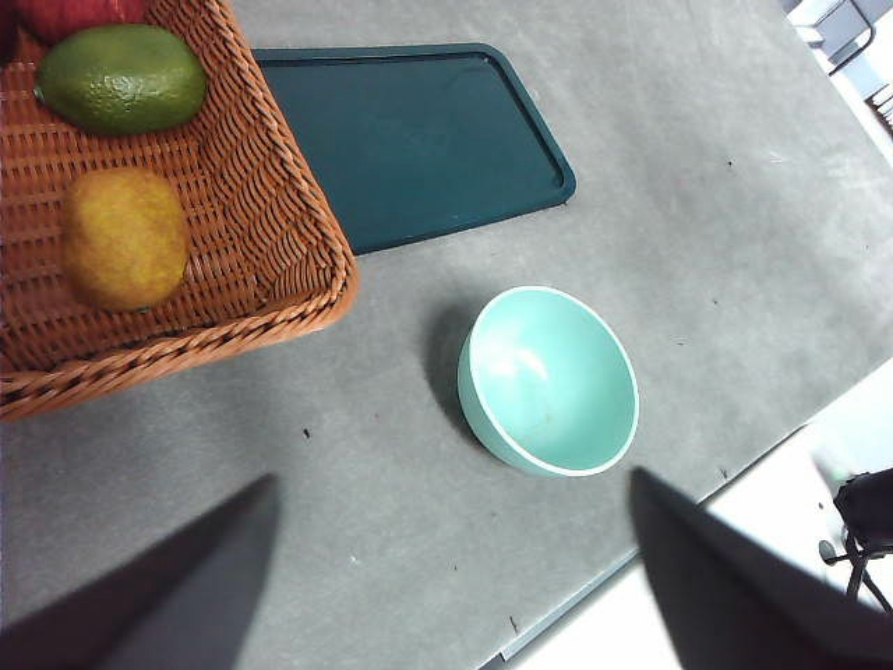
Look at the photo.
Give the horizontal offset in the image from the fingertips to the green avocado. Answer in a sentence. To be in line with the green avocado, the fingertips should slide 16.9 cm left.
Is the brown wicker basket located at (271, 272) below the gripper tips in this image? No.
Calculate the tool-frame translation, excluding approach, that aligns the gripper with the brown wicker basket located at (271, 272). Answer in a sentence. To line the gripper up with the brown wicker basket located at (271, 272) in its own frame, it should move 10.6 cm left and 2.2 cm down.
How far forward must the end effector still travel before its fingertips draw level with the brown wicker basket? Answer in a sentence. The brown wicker basket lies ahead of the gripper tips, along the gripper axis, by 24.5 cm.
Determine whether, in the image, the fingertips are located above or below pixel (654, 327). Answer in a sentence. In the image, the fingertips are below pixel (654, 327).
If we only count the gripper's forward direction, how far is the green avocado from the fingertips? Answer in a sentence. The approach-axis offset between the TCP and the green avocado is 24.5 cm.
